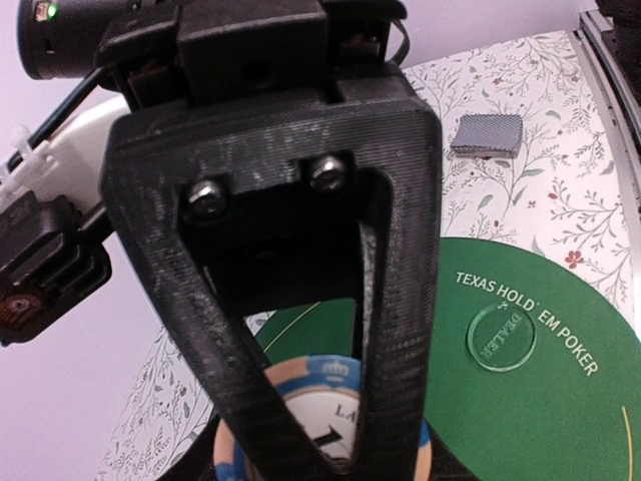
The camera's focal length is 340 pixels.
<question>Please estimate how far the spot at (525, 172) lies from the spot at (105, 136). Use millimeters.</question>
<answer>Looks like 392 millimeters.</answer>
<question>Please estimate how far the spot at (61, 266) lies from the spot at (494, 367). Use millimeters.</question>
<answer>Looks like 288 millimeters.</answer>
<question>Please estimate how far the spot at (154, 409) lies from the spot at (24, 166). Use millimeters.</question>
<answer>Looks like 533 millimeters.</answer>
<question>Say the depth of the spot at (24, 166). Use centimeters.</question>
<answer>Estimated at 7.0 centimeters.</answer>
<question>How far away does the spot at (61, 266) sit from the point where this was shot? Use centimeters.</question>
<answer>7.4 centimeters.</answer>
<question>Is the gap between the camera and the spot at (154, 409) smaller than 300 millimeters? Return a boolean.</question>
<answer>False</answer>
